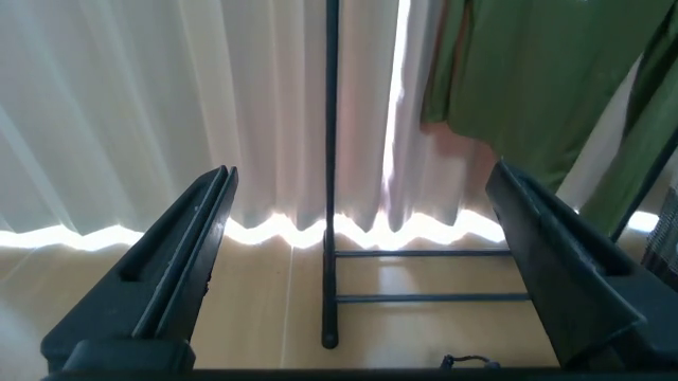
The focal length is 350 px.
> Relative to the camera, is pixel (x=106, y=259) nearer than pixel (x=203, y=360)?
No.
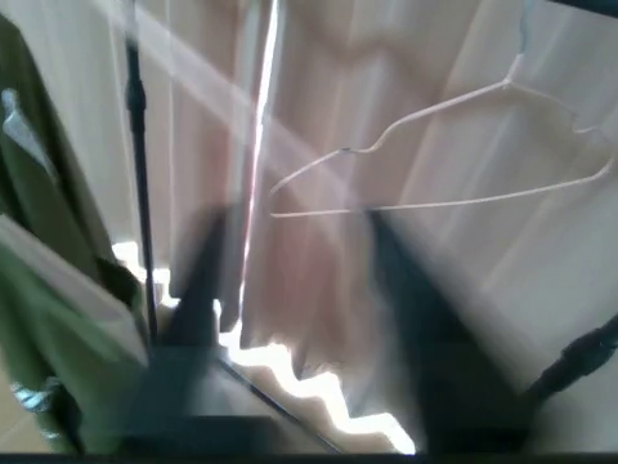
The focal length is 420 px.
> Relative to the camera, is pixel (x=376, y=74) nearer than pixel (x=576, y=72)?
No.
